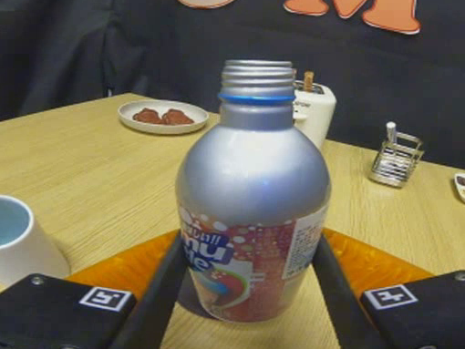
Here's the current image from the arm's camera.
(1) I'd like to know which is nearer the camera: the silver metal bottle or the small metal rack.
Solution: The silver metal bottle
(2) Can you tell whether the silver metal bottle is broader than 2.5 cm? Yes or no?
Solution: Yes
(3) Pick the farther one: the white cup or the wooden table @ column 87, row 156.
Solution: The wooden table
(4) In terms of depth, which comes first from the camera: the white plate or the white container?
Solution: The white container
